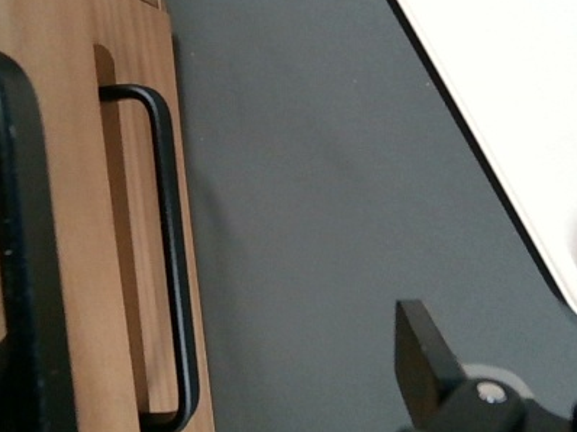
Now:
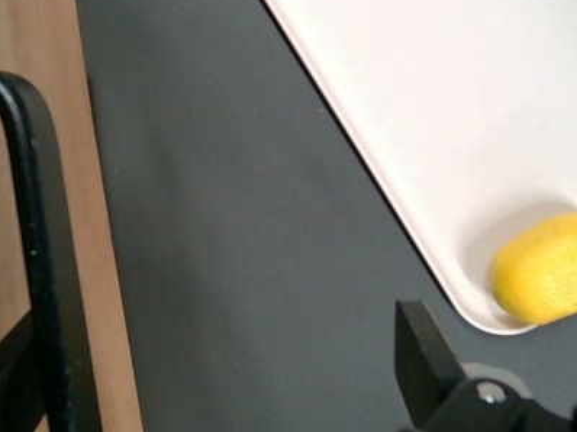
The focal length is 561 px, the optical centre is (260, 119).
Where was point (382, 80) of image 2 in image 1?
[498, 54]
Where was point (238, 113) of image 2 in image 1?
[337, 83]
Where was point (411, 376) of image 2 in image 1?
on the gripper
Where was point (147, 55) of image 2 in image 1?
[240, 17]
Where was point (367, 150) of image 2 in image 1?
[477, 129]
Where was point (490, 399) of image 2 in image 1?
on the gripper
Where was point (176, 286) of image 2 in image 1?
[260, 262]
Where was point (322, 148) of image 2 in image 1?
[427, 125]
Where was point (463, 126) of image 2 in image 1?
out of view
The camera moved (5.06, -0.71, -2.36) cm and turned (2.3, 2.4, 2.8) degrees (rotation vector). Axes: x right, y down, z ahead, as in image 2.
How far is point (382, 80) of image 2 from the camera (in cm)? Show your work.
Match in image 1: (498, 54)
Lens distortion: small
With the camera's turn undone = (498, 54) rotated by (-2.3, -2.4, -2.8) degrees = (467, 67)
Disparity in x = 467 - 382 = 85 px
Pixels from centre = 467 - 260 = 207 px
Depth = (focal length * move right - pixels from centre * move ahead) / disparity = (561 * 5.06 - 207 * (-2.36)) / 85 = (2838.66 - (-488.52)) / 85 = 3327.18 / 85 = 39.1 cm
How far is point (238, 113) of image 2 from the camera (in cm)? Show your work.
Match in image 1: (337, 83)
Lens distortion: small
With the camera's turn undone = (337, 83) rotated by (-2.3, -2.4, -2.8) degrees = (312, 103)
Disparity in x = 312 - 238 = 74 px
Pixels from centre = 312 - 260 = 52 px
Depth = (focal length * move right - pixels from centre * move ahead) / disparity = (561 * 5.06 - 52 * (-2.36)) / 74 = (2838.66 - (-122.72)) / 74 = 2961.38 / 74 = 40.0 cm
